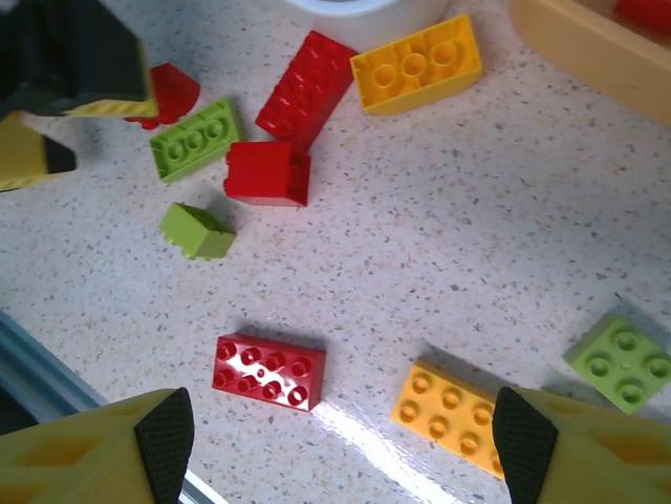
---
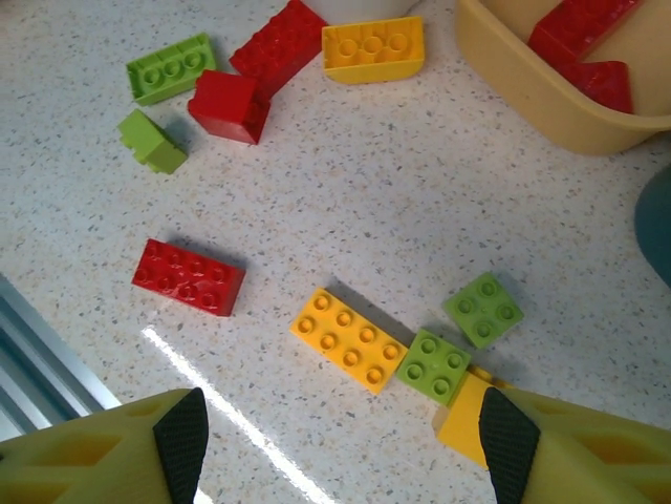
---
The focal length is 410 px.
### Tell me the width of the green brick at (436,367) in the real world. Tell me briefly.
Approximately 3.2 cm.

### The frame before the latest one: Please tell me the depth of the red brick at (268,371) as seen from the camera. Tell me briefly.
I'd say 23.1 cm.

